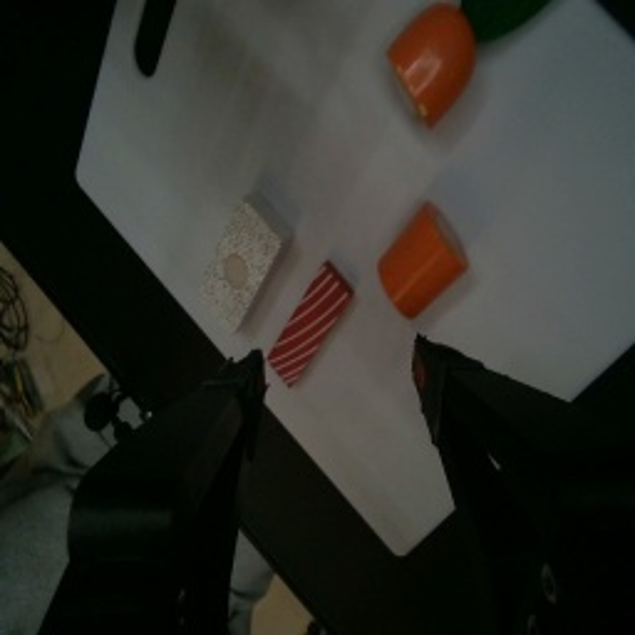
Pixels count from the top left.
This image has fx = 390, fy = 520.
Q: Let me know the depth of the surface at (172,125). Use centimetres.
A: 29.8
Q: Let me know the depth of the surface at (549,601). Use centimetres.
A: 7.5
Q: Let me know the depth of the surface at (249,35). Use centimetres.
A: 26.1
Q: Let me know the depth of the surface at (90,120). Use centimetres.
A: 32.7
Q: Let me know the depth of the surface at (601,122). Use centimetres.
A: 20.3
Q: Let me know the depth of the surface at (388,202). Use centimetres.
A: 25.3
